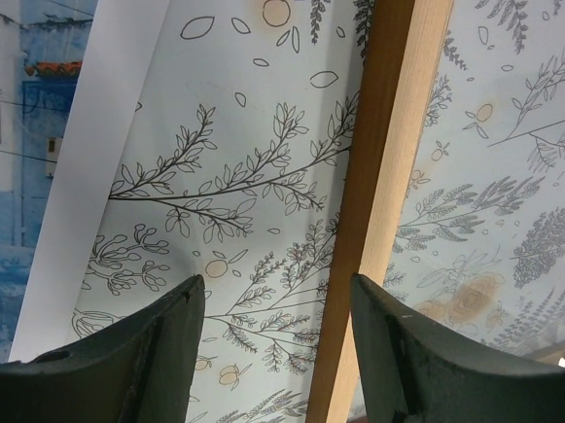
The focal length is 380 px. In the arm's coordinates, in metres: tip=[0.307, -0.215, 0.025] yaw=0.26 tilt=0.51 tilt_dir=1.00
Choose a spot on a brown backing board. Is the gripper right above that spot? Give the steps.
Brown backing board: pixel (407, 33)
Where the gripper would land: (261, 263)
Gap right in the picture: about 0.040 m
Gap up in the picture: about 0.088 m
Picture right, in the arm's axes = (cos(yaw), sin(yaw)) = (cos(0.26), sin(0.26)) = (0.966, 0.257)
Picture up, in the arm's axes = (-sin(yaw), cos(yaw)) = (-0.257, 0.966)
Move = gap right * picture right + gap up * picture up = 0.040 * (0.966, 0.257) + 0.088 * (-0.257, 0.966) = (0.016, 0.095) m
Target = tip + move = (0.307, -0.215) + (0.016, 0.095) = (0.323, -0.120) m
Distance to move = sqrt(0.016^2 + 0.095^2) = 0.096 m
Lined up (within 0.02 m)? 0.096 >= 0.02, so no
